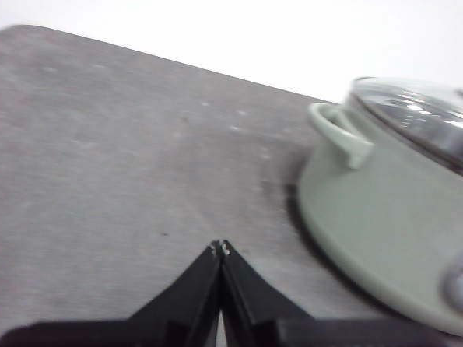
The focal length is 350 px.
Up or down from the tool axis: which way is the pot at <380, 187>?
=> down
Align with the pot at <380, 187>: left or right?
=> right
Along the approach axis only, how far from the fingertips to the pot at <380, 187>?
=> about 131 mm
